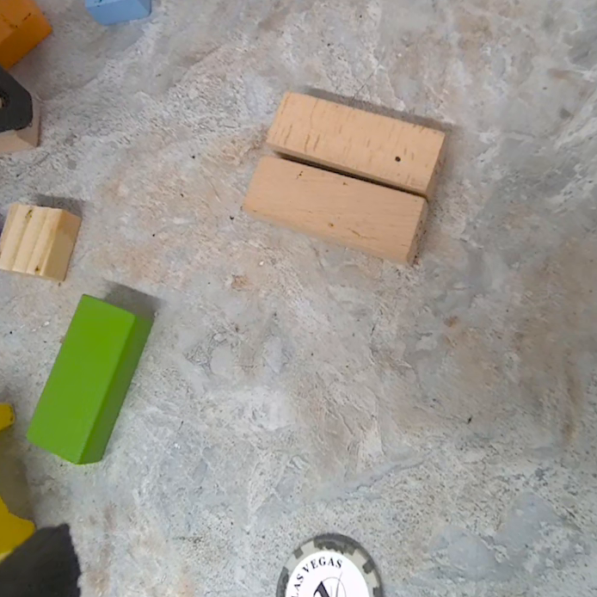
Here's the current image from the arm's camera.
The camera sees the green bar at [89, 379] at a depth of 10in.
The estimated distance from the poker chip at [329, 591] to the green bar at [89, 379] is 5in.
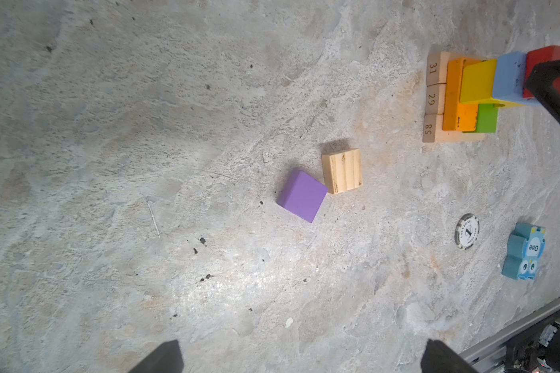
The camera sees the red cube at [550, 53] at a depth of 7in.
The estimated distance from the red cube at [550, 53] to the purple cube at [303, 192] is 8in.
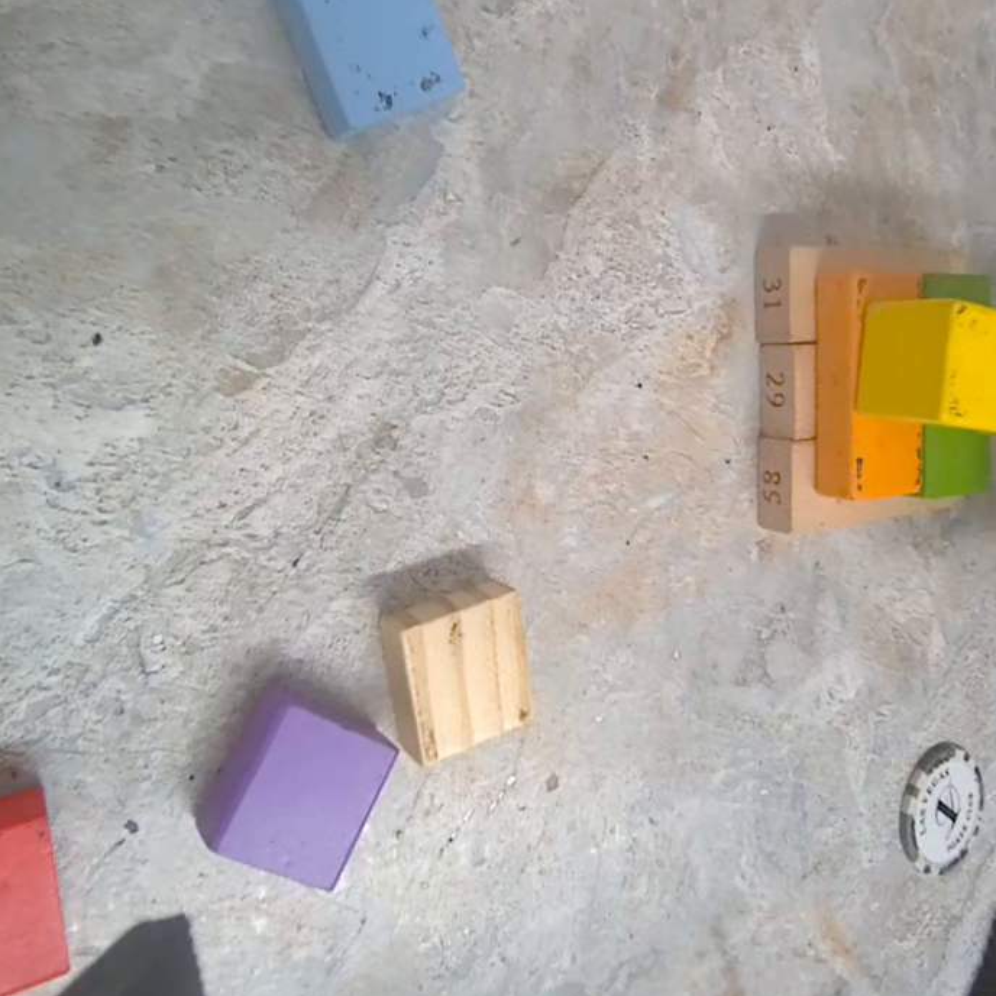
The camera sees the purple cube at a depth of 8in.
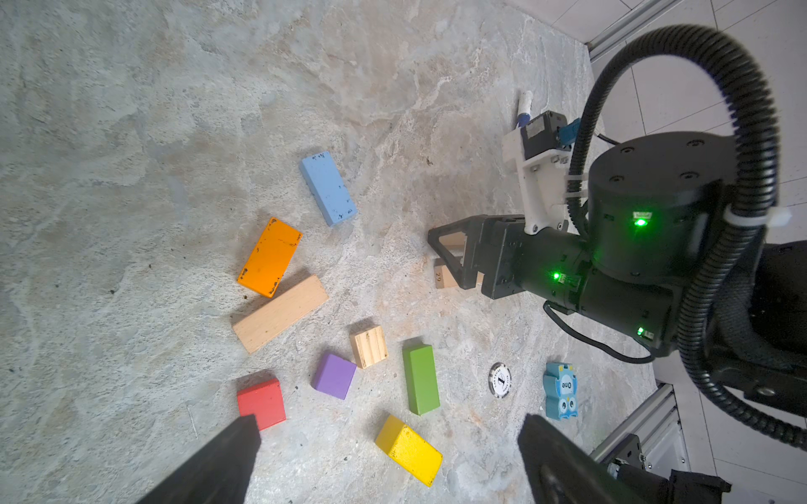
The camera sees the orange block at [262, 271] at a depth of 9in.
